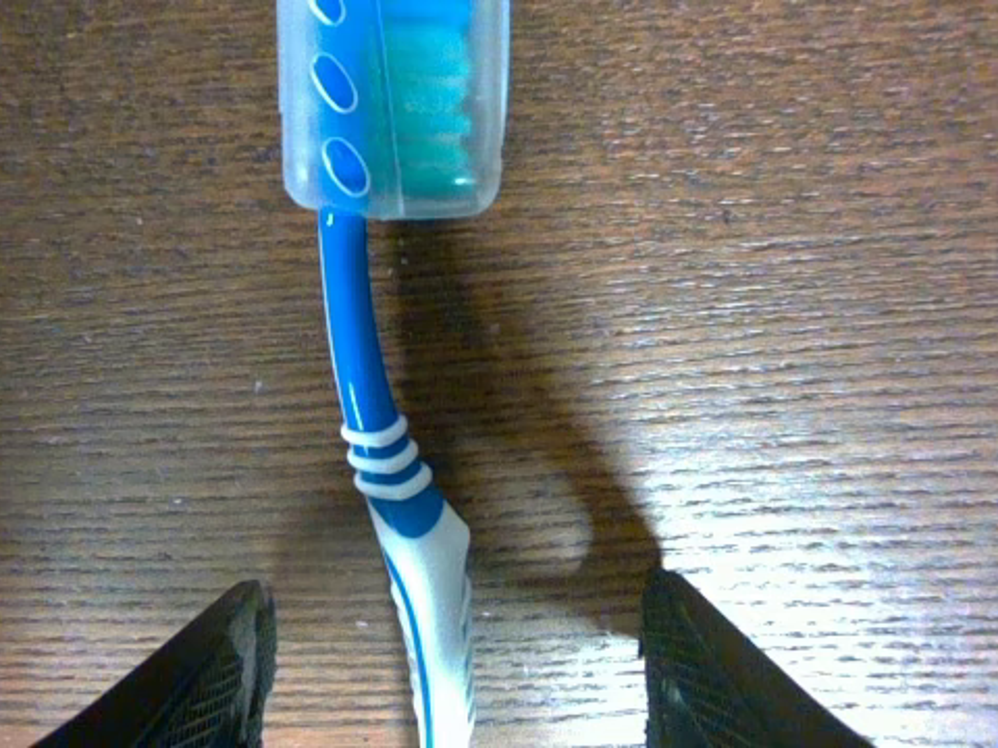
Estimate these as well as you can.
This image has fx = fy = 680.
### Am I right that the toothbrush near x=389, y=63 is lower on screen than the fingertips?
No.

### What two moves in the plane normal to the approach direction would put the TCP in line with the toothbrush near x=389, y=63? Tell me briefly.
0.1 inches to the left and 2.8 inches up, roughly.

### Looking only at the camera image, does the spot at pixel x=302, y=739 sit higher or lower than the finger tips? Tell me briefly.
In the camera image, the spot at pixel x=302, y=739 appears lower than the finger tips.

